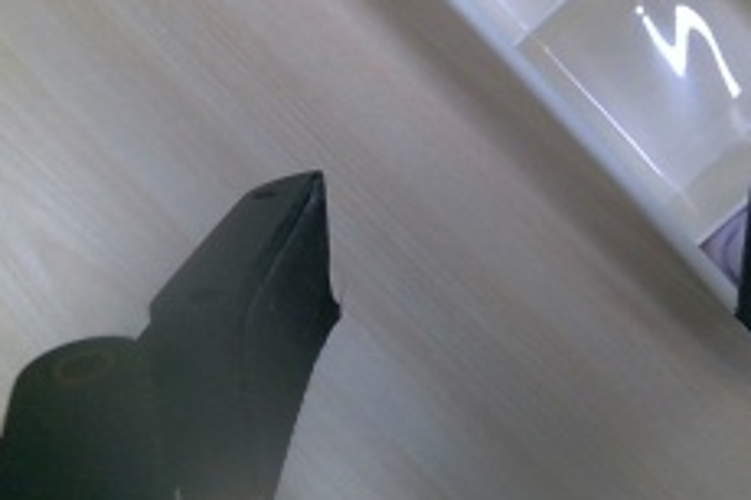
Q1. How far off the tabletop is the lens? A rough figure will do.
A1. 0.20m

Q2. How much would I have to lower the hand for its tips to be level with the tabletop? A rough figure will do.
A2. 0.09m

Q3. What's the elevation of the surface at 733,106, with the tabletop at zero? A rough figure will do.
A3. 0.00m

